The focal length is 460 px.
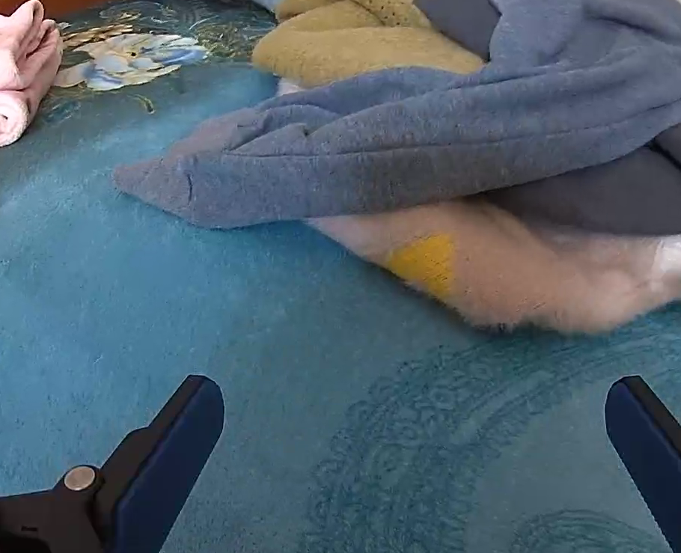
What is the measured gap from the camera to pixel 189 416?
9.3 cm

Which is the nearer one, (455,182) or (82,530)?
(82,530)

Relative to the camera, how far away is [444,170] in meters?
0.166

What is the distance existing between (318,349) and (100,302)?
0.099 meters

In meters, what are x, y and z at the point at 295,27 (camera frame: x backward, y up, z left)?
(-0.273, 0.164, 0.035)

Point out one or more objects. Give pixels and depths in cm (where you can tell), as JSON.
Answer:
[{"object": "dark grey garment", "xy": [625, 191]}, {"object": "mustard knit", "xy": [355, 33]}, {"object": "blue-grey sweater", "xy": [489, 124], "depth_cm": 15.7}, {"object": "teal patterned blanket", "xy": [114, 333], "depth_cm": 17.3}]

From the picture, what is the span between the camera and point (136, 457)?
77 mm

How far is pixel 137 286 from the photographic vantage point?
19.3cm

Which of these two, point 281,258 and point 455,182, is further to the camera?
point 281,258

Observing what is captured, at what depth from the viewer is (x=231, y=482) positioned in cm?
13.5

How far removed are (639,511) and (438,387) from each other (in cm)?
9.0

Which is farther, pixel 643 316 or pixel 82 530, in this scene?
pixel 643 316

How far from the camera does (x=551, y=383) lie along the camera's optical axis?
0.164 meters

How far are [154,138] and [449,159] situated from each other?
21.3cm

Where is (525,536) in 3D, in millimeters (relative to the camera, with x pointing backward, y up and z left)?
(-121, -85, -55)

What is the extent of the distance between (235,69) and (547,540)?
404 mm

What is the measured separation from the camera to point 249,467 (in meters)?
0.140

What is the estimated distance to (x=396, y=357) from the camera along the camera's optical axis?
0.572 ft
